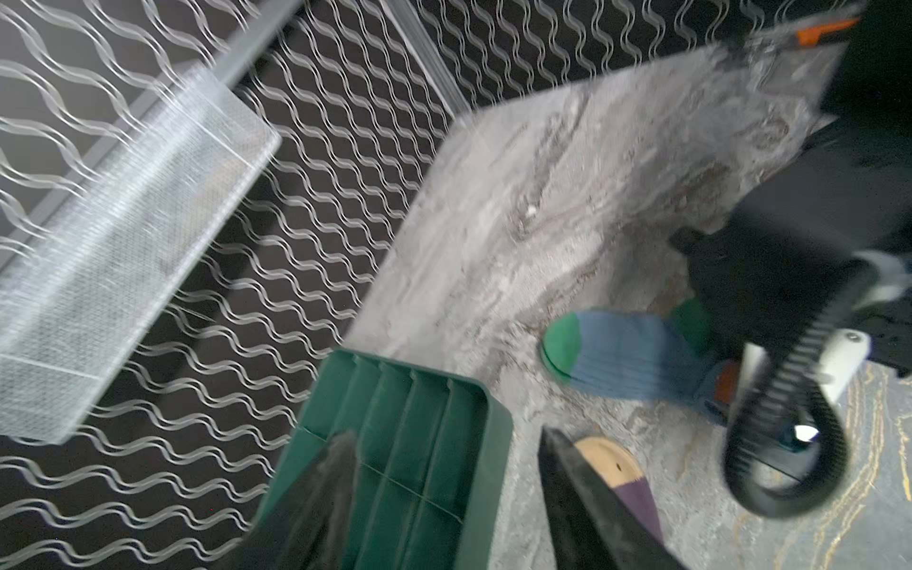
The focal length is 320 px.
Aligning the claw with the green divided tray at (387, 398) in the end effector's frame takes 8.0 cm to the left and 26.0 cm down.
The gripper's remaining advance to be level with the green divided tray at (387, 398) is 26.0 cm.
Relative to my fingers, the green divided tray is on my left.
